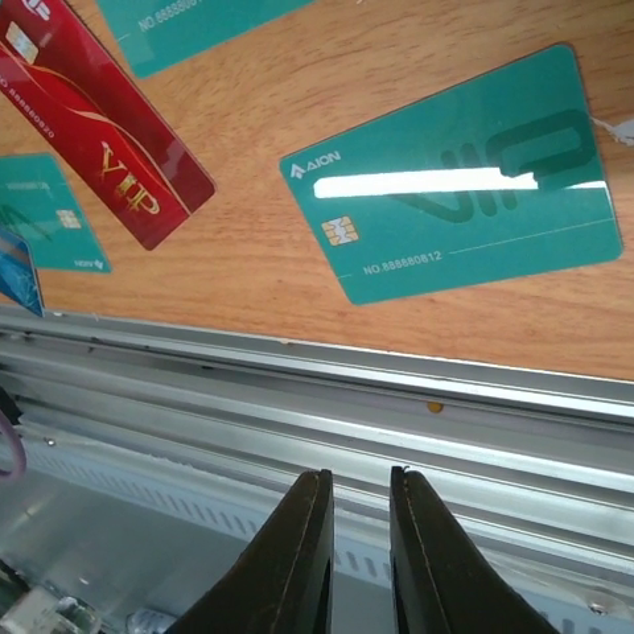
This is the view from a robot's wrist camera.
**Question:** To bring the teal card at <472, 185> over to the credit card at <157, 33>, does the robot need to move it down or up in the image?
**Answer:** Up

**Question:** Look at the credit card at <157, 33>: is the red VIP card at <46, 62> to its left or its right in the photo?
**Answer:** Left

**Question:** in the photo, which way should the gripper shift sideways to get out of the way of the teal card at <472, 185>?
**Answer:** Left

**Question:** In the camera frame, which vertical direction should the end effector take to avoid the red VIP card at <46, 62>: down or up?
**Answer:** Down

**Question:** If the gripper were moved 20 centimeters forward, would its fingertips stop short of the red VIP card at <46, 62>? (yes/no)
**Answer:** No

